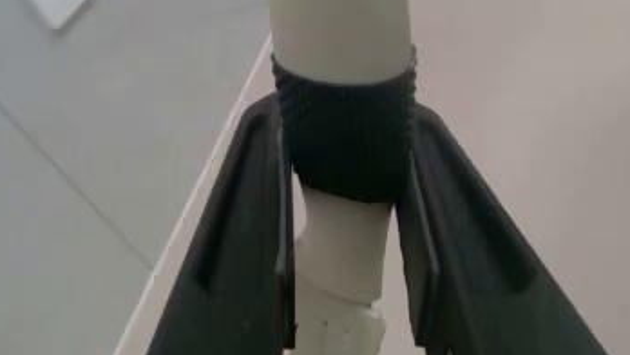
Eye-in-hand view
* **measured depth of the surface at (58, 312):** 55.7 cm.
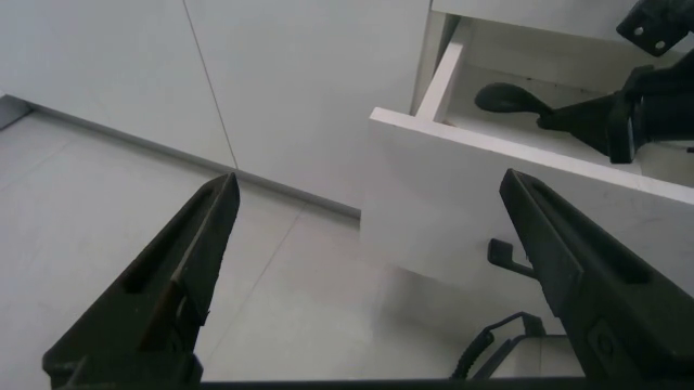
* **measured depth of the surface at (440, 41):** 45.2 cm.
